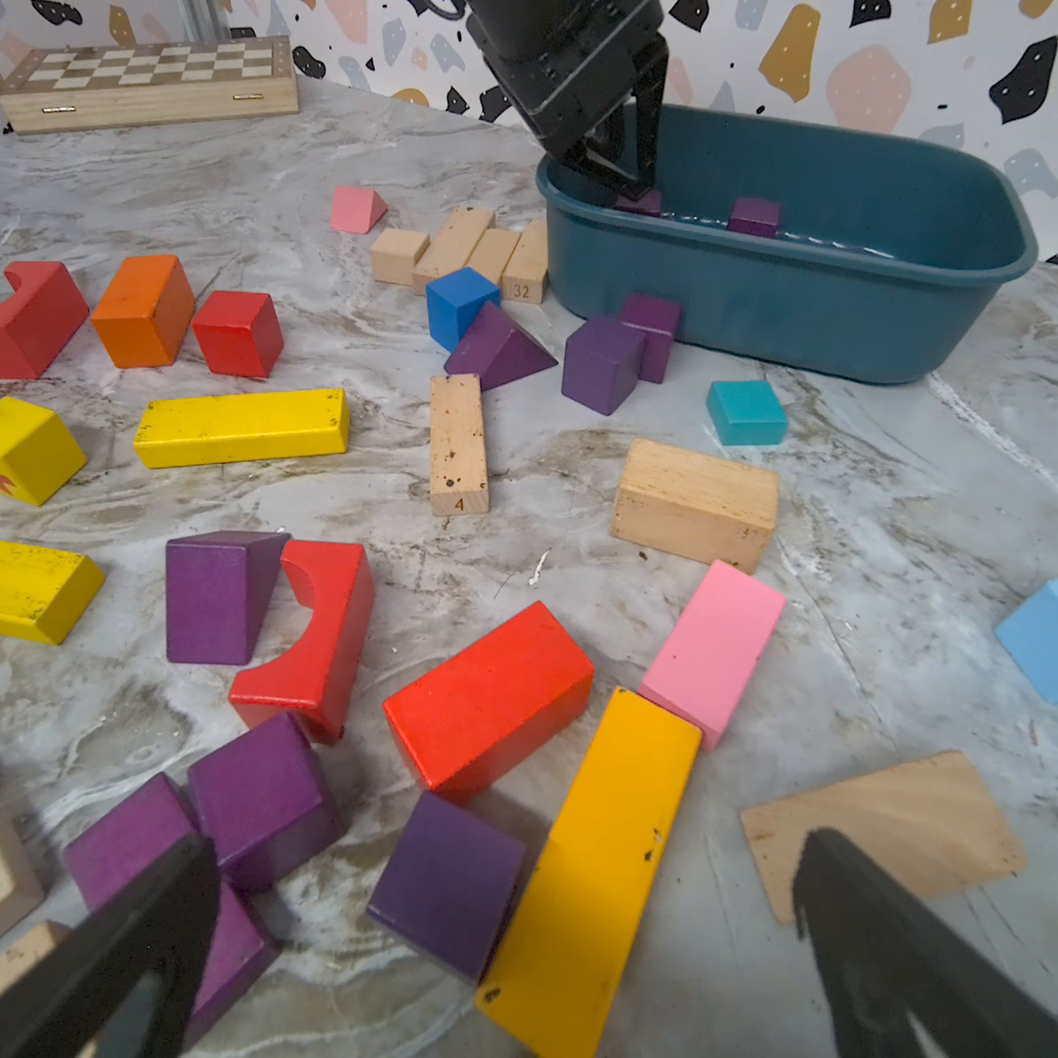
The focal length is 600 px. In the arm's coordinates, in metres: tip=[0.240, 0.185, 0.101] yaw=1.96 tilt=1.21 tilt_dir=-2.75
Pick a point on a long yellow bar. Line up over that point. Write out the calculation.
Long yellow bar: pixel (550, 986)
Where the gripper would land: (515, 954)
Gap right in the picture ≈ 0.008 m
Gap up in the picture ≈ -0.006 m
Picture right, in the arm's axes = (cos(yaw), sin(yaw)) = (cos(1.96), sin(1.96)) = (-0.379, 0.925)
Picture up, in the arm's axes = (-sin(yaw), cos(yaw)) = (-0.925, -0.379)
Move = gap right × picture right + gap up × picture up = 0.008 × (-0.379, 0.925) + (-0.006) × (-0.925, -0.379) = (0.003, 0.010) m
Target = tip + move = (0.240, 0.185) + (0.003, 0.010) = (0.243, 0.195) m
Length of the move = √(0.003² + 0.010²) = 0.010 m
Lined up to begin with (within 0.02 m)? 0.010 < 0.02, so yes
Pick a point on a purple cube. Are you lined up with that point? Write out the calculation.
Purple cube: pixel (450, 879)
Where the gripper would land: (515, 954)
Gap right in the picture ≈ -0.017 m
Gap up in the picture ≈ 0.012 m
Picture right, in the arm's axes = (cos(yaw), sin(yaw)) = (cos(1.96), sin(1.96)) = (-0.379, 0.925)
Picture up, in the arm's axes = (-sin(yaw), cos(yaw)) = (-0.925, -0.379)
Move = gap right × picture right + gap up × picture up = -0.017 × (-0.379, 0.925) + 0.012 × (-0.925, -0.379) = (-0.005, -0.020) m
Target = tip + move = (0.240, 0.185) + (-0.005, -0.020) = (0.235, 0.165) m
Length of the move = √((-0.005)² + (-0.020)²) = 0.021 m
Lined up (within 0.02 m)? 0.021 ≥ 0.02, so no
